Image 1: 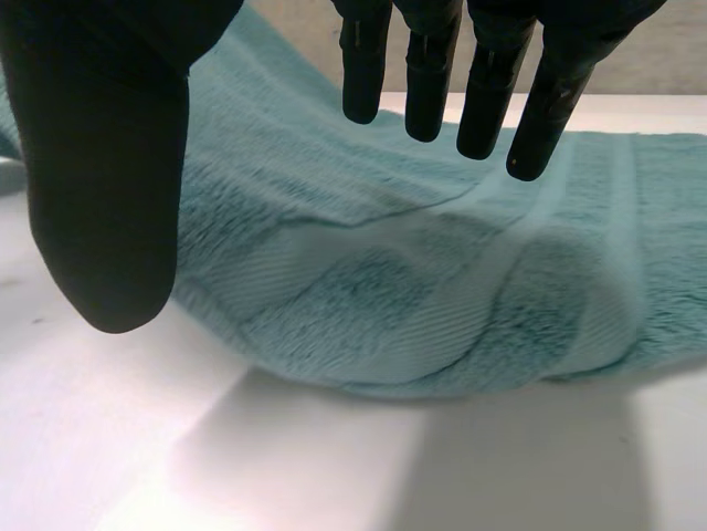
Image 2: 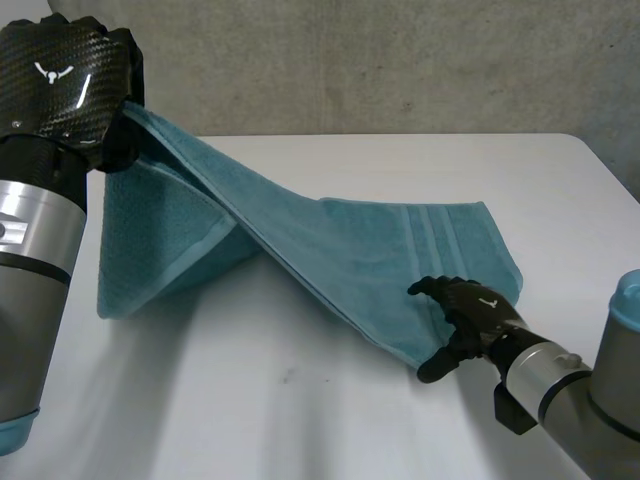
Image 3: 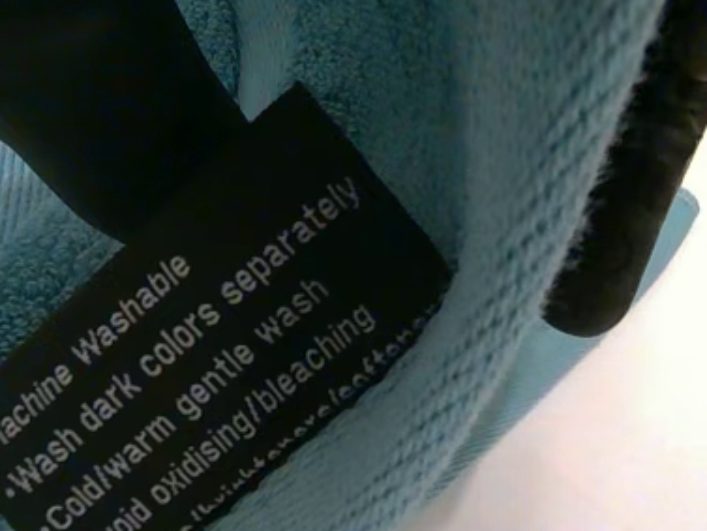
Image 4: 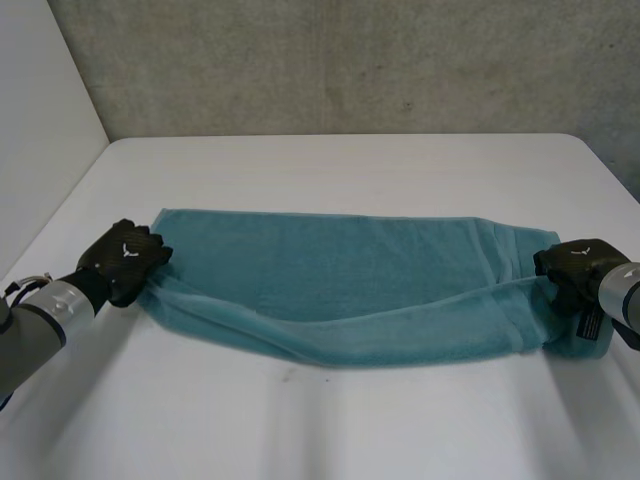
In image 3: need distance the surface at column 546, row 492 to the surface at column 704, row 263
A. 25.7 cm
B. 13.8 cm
B.
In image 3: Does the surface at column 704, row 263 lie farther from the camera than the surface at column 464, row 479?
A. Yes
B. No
A.
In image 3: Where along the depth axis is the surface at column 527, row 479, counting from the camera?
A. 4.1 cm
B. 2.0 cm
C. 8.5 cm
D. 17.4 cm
D.
